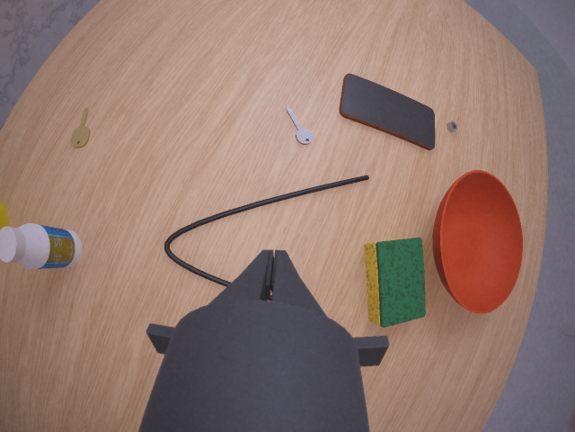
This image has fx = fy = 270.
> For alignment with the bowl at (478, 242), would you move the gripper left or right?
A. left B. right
B
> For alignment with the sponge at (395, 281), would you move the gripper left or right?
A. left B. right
B
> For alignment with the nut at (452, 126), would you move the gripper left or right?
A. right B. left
A
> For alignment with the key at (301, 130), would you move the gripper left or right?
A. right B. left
A
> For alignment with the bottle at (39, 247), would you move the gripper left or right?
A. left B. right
A
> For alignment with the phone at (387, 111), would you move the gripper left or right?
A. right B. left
A
